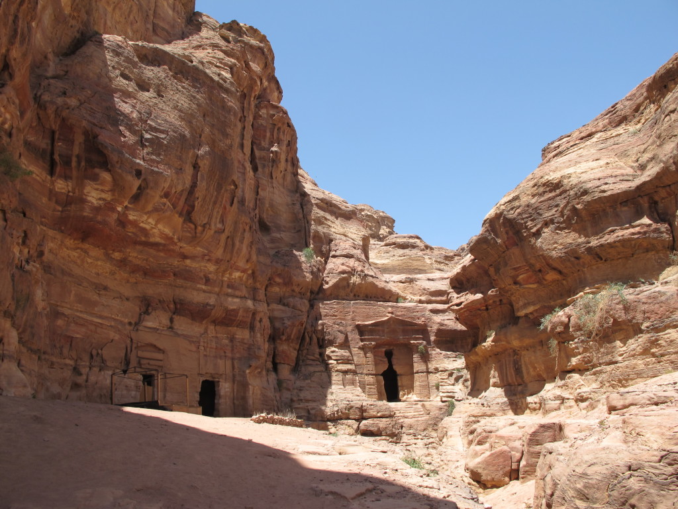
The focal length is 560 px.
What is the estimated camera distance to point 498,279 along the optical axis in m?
22.9

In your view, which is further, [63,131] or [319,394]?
[319,394]

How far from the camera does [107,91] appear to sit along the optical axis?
66.4 ft

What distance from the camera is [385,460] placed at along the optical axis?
13.2 metres

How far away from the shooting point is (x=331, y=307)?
32.4m

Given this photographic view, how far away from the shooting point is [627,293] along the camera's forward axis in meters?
16.4

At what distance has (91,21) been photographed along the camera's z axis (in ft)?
71.6

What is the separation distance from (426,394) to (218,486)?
23960mm

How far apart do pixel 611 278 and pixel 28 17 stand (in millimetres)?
18868

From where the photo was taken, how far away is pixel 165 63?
23125 mm

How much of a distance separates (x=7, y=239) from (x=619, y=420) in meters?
15.2

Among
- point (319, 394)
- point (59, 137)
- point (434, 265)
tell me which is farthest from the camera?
point (434, 265)

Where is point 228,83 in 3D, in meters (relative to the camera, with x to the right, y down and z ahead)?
(-5.17, -8.00, 26.34)

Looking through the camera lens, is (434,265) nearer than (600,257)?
No

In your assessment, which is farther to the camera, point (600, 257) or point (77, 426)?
point (600, 257)

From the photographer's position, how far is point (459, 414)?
26547mm

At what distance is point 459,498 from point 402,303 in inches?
933

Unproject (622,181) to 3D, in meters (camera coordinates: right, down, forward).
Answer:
(8.94, -2.31, 17.69)

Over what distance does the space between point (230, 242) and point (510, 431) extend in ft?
48.0

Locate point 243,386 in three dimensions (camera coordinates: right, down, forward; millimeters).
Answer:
(-4331, 5980, 25406)

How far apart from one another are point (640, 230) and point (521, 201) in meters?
5.01

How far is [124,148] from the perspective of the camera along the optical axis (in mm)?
19844

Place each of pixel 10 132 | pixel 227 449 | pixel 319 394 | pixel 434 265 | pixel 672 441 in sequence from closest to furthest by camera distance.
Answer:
1. pixel 672 441
2. pixel 227 449
3. pixel 10 132
4. pixel 319 394
5. pixel 434 265
